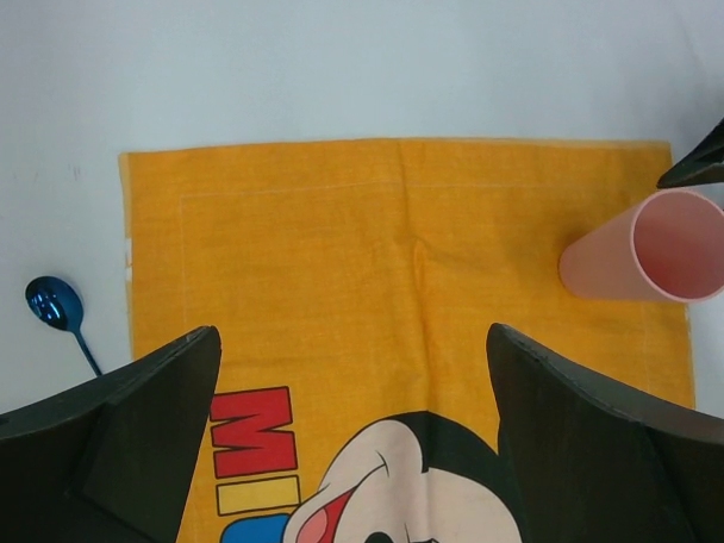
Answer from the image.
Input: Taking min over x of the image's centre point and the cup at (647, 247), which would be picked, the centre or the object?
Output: The centre
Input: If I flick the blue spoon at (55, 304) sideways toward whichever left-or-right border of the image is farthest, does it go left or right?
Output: Right
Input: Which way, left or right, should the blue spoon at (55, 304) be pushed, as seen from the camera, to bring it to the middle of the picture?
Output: Right
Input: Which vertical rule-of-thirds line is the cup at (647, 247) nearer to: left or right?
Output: Right
